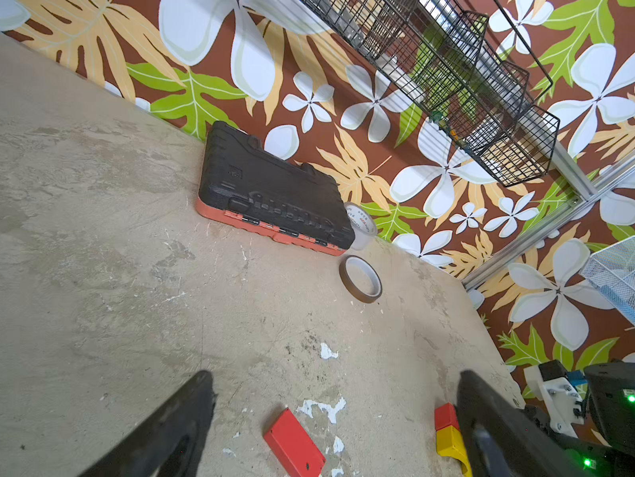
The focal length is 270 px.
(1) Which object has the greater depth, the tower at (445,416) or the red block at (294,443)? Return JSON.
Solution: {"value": "tower"}
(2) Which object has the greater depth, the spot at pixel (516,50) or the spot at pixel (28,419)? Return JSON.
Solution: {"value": "spot at pixel (516,50)"}
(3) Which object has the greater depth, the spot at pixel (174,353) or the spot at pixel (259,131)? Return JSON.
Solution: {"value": "spot at pixel (259,131)"}
